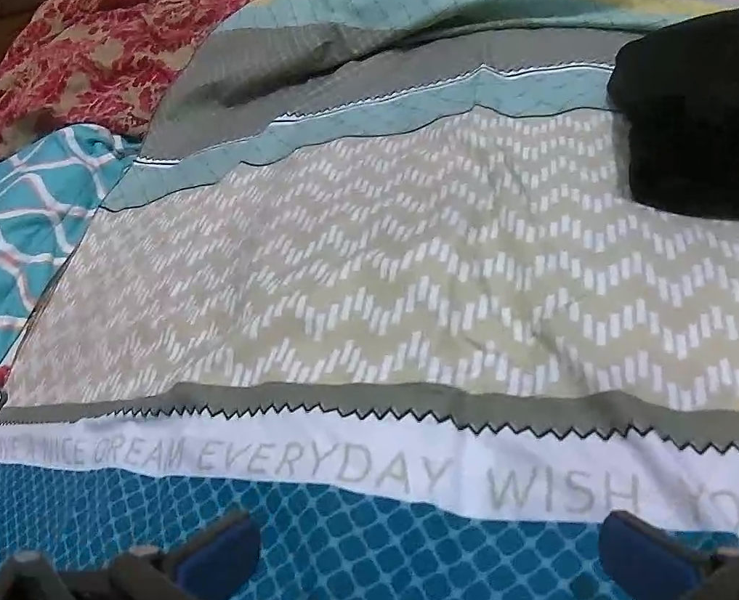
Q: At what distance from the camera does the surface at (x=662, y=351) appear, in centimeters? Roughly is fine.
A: ~22 centimeters.
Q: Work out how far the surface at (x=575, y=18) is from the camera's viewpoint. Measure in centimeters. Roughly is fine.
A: ~49 centimeters.
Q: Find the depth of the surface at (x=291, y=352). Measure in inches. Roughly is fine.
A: ~12 inches.
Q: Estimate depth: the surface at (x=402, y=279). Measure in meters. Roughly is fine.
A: ~0.30 meters.
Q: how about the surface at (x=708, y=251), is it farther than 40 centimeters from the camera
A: No.
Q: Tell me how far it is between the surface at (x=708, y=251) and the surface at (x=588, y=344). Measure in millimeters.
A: ~99 millimeters.
